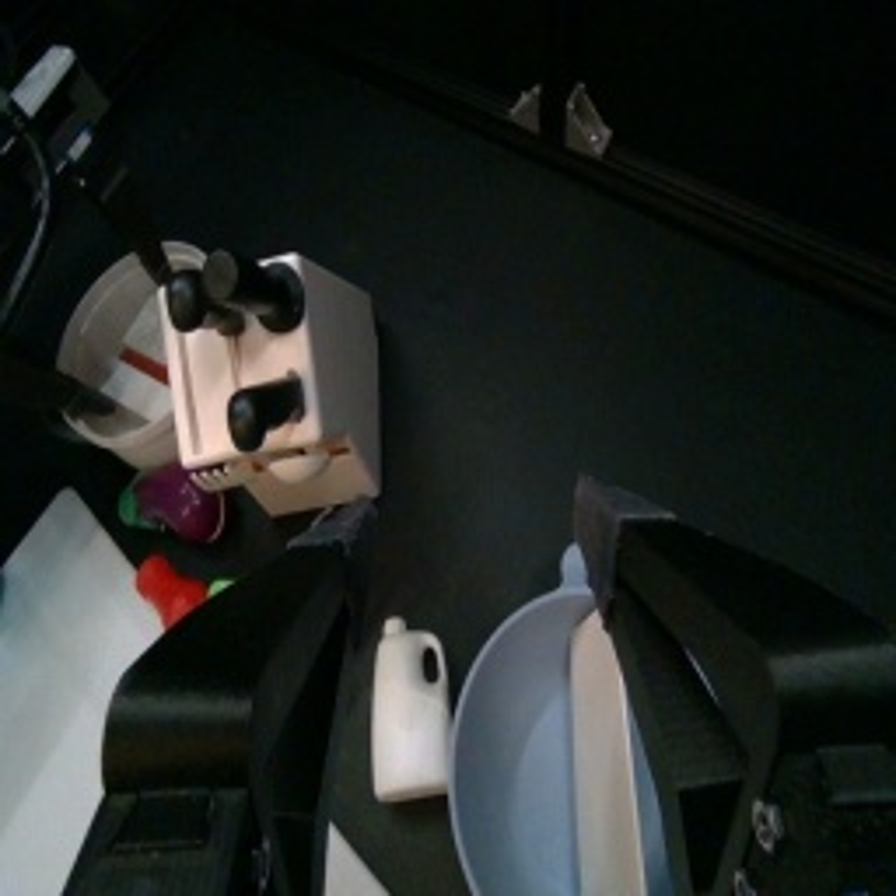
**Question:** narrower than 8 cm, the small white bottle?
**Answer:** Yes

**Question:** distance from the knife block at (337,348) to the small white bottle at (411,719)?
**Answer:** Somewhere around 15.4 cm.

